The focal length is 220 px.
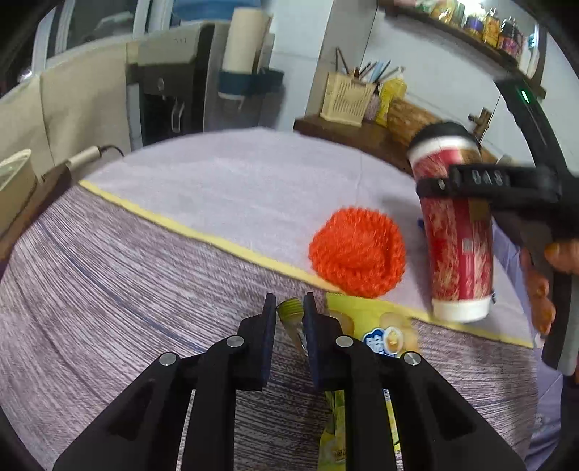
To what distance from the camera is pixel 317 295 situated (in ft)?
0.60

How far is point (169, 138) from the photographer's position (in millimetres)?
536

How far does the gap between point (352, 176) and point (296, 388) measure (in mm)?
304

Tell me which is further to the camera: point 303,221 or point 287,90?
point 287,90

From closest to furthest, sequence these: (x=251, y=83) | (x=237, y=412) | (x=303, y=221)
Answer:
1. (x=237, y=412)
2. (x=303, y=221)
3. (x=251, y=83)

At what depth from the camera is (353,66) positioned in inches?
21.37

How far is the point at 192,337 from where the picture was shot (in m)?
0.14

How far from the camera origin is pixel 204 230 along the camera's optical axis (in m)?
0.20

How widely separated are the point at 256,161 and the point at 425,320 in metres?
0.29

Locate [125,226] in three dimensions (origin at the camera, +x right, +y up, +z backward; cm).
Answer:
(-17.0, 1.7, -18.3)

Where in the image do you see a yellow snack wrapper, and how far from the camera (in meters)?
[366,319], 0.148 meters

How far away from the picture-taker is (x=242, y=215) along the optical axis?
0.744 feet

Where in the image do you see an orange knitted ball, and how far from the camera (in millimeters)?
(356,254), 172 millimeters

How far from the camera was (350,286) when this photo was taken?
177 millimetres

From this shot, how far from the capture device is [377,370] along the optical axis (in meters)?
0.06

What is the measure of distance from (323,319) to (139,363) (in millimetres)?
131

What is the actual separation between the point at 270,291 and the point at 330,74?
64.7cm

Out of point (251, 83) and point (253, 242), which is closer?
point (253, 242)

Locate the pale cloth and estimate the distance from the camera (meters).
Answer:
(217,188), 0.246 meters

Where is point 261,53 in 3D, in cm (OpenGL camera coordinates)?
(-6.6, 42.8, -36.4)
